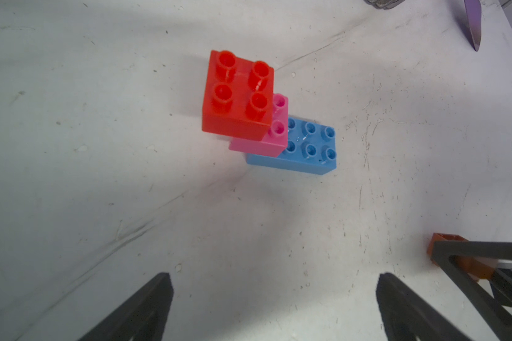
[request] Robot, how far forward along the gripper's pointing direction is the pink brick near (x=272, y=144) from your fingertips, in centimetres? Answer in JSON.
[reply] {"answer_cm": 4.8}
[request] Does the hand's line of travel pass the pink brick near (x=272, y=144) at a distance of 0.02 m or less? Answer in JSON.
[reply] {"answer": false}
